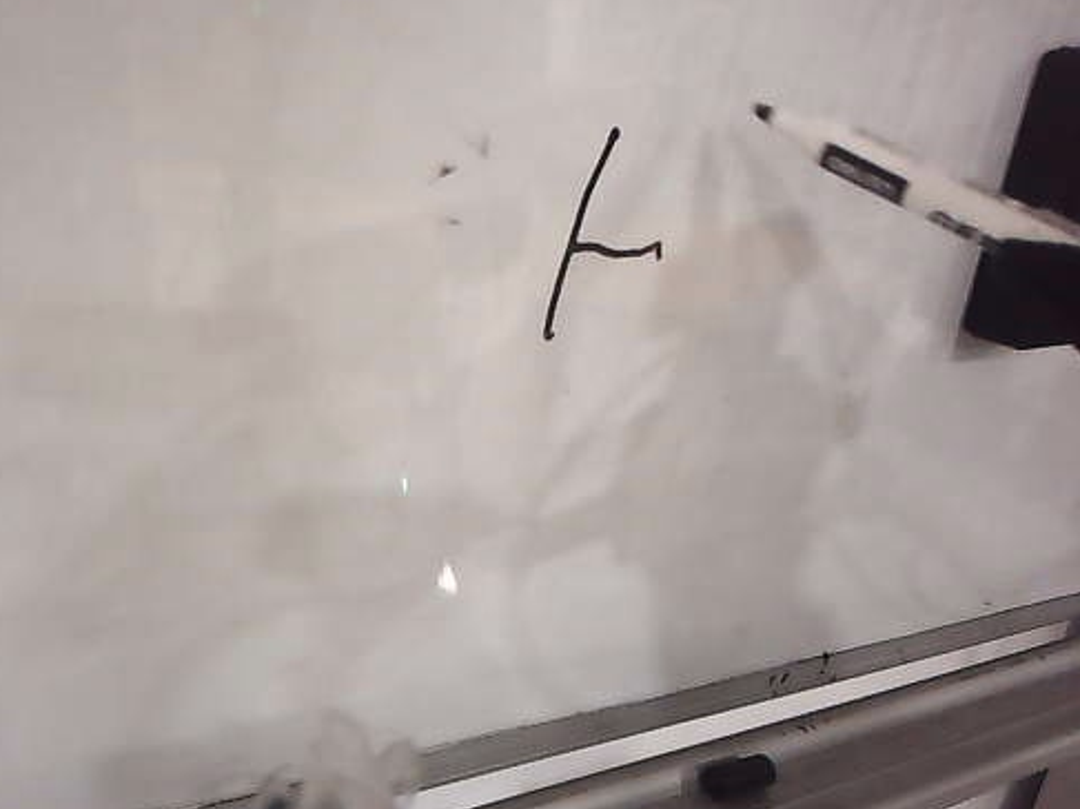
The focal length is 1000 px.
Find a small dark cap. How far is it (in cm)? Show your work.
Location: (735, 774)
Edge pixels: (696, 782), (775, 773)
Size in pixels = √((775 − 696)² + (782 − 773)²) = 80 px
True size ≈ 3.8 cm
Distance = focal length × true size ÷ size in pixels = 1000 × 3.8 ÷ 80 = 47.5 cm
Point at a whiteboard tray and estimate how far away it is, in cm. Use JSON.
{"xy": [908, 745], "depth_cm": 51.5}
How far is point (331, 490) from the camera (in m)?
0.337
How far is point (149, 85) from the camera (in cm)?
26.1
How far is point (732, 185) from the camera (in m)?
0.368
